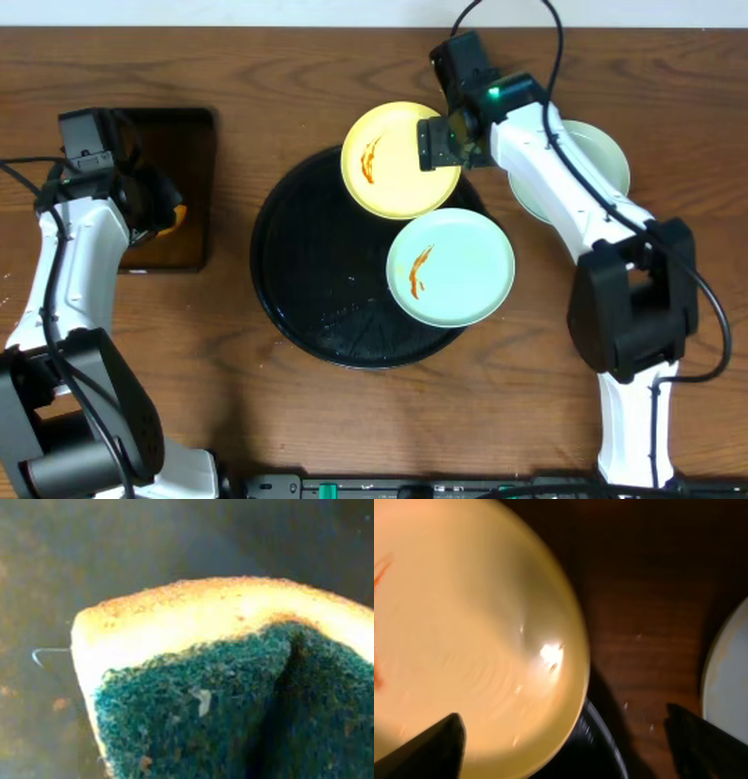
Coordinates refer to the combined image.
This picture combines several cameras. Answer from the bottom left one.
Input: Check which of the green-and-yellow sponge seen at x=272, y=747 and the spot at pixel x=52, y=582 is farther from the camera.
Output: spot at pixel x=52, y=582
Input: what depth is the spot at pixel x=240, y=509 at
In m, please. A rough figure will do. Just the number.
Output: 0.19
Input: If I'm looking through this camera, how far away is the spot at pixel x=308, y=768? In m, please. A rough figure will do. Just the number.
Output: 0.07
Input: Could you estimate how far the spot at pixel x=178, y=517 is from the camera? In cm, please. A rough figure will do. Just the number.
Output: 19
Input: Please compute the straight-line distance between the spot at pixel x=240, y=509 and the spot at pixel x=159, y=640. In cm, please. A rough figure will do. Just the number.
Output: 14
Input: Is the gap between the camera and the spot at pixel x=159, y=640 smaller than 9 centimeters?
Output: Yes.
